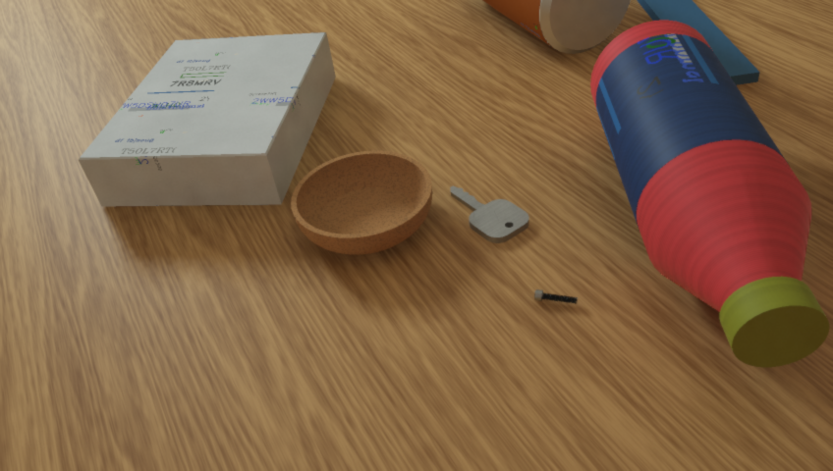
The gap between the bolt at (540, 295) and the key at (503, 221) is 36 mm.
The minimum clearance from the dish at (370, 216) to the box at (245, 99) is 15 mm.
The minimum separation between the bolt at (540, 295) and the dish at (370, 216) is 63 mm.
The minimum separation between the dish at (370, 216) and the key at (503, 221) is 13 mm.
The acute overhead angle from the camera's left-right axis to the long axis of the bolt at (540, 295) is 18°.
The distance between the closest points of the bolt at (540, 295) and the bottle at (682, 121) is 32 mm.
